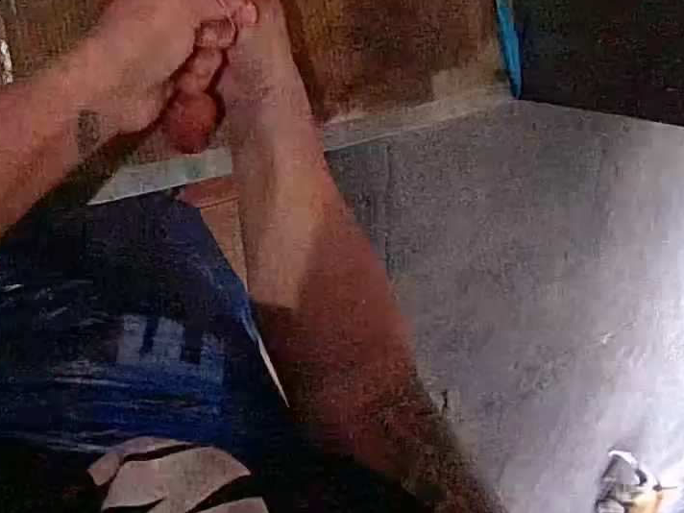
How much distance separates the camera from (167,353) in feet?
1.055

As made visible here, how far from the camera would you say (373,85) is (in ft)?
1.925

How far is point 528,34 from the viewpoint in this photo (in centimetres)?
66.7

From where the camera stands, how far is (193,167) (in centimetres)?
52.3

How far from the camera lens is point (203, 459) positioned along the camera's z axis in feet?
0.776

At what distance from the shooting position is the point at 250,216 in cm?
41.7

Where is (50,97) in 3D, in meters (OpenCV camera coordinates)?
(-0.151, -0.082, 0.273)

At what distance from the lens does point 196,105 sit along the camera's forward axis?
1.233 ft

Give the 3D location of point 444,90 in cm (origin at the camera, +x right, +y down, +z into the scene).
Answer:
(11.9, -17.5, 63.1)

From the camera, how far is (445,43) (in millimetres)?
610

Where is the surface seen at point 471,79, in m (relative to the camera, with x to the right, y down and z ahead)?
(0.156, -0.189, 0.642)

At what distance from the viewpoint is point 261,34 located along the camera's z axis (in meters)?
0.379
